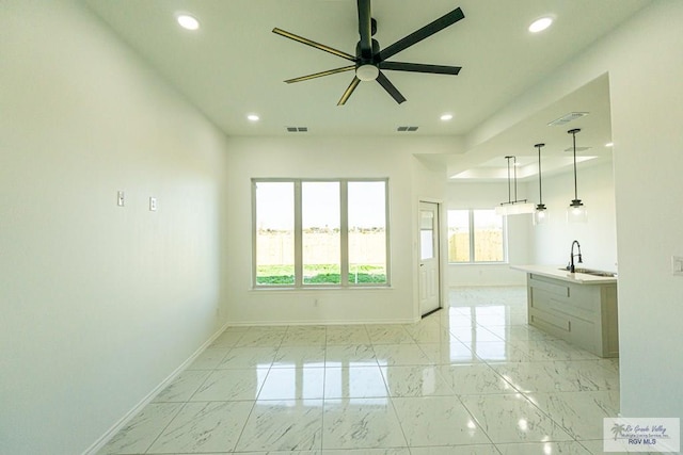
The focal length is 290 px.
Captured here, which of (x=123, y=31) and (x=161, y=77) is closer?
(x=123, y=31)

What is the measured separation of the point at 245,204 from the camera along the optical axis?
470 centimetres

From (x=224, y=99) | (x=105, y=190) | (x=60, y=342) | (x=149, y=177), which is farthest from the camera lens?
(x=224, y=99)

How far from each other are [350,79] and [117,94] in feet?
6.58

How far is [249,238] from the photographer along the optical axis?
469 centimetres

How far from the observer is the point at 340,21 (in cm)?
217

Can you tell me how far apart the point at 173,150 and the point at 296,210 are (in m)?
2.11

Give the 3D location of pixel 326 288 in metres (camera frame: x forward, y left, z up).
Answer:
(4.79, 0.25, -0.99)

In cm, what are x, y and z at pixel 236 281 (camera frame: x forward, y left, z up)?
(464, 165, -86)

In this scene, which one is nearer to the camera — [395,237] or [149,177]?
[149,177]

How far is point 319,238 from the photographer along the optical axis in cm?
488

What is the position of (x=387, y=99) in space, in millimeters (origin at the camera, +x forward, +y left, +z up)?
(3422, -539, 1487)

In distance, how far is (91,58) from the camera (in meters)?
2.04

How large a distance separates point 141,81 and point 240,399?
9.65ft

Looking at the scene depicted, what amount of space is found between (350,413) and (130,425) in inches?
67.7

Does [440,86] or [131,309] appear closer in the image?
[131,309]

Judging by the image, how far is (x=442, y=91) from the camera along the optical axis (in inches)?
127

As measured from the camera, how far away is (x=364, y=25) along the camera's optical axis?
5.84ft

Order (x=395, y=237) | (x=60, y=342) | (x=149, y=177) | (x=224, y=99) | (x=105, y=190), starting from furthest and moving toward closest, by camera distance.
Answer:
1. (x=395, y=237)
2. (x=224, y=99)
3. (x=149, y=177)
4. (x=105, y=190)
5. (x=60, y=342)

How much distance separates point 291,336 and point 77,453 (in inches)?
100

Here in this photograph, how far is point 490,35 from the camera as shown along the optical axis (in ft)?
7.61

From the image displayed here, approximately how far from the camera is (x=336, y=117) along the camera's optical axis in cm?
397

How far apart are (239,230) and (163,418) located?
2.74 m
